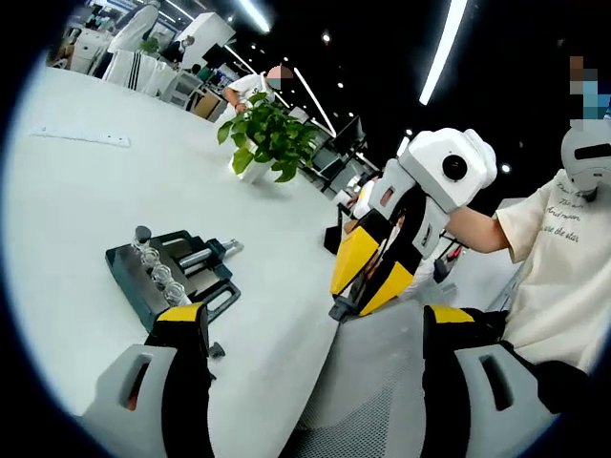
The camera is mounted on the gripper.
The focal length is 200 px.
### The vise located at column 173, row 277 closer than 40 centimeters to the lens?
yes

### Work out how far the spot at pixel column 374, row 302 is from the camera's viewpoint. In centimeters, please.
12 centimeters

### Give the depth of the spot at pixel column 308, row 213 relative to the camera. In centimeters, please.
92 centimeters

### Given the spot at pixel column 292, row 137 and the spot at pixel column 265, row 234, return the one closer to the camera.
the spot at pixel column 265, row 234

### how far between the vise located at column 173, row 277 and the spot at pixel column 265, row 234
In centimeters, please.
32 centimeters

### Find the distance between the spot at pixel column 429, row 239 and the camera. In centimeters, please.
16 centimeters

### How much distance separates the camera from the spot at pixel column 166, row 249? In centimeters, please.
19 centimeters

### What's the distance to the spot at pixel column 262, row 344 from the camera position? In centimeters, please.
22 centimeters

